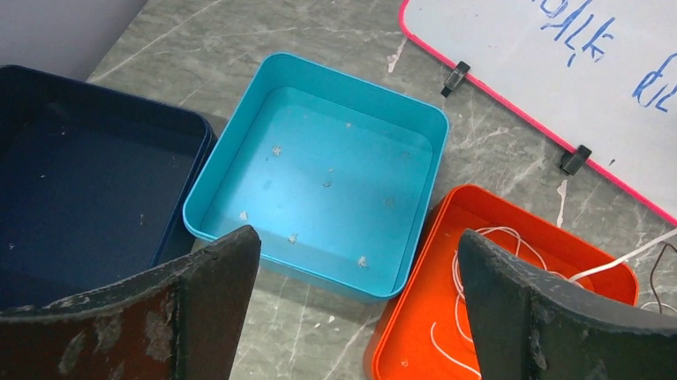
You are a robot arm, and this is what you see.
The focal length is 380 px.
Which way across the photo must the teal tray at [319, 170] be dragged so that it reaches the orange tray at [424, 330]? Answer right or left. Right
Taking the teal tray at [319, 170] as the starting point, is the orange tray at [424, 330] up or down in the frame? Down
